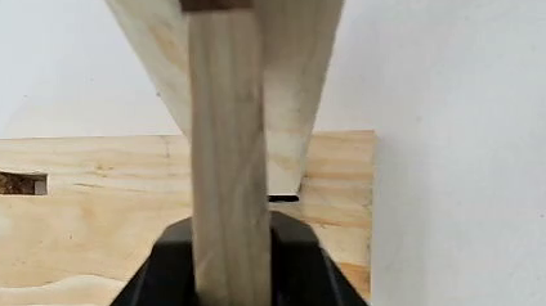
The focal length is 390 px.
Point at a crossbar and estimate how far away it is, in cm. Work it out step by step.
Pixel: (228, 143)
Endpoints: (190, 223), (269, 219)
Apparent size = √((269 - 190)² + (223 - 219)²) = 79 px
Physical size ≈ 1.2 cm
Distance = focal length · physical size / apparent size = 390 · 1.2 / 79 = 5.9 cm
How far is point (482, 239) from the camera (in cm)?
17.4
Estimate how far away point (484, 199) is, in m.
0.175
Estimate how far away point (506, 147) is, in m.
0.174
